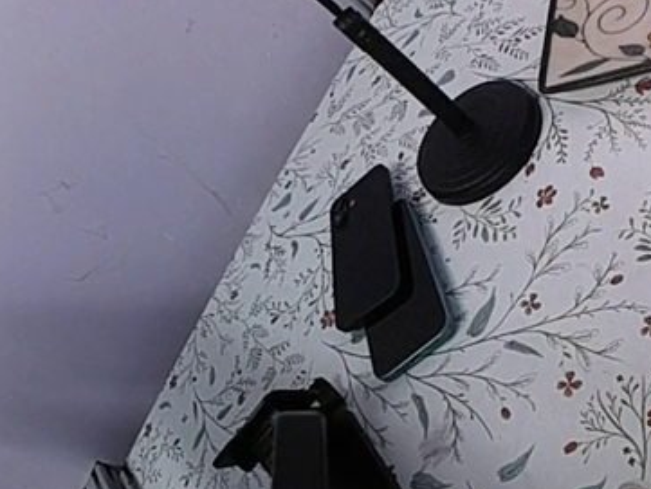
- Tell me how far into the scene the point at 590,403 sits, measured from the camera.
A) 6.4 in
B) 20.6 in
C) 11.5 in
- C)
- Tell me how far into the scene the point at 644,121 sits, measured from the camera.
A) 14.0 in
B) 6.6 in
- A)
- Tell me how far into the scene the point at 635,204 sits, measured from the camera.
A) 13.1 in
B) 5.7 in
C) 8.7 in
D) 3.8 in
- A)
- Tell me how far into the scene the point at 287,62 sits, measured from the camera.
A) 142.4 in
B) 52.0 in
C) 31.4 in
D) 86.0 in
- C)
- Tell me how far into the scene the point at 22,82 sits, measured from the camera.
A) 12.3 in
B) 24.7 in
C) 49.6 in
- B)
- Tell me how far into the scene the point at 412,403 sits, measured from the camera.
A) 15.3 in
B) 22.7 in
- A)
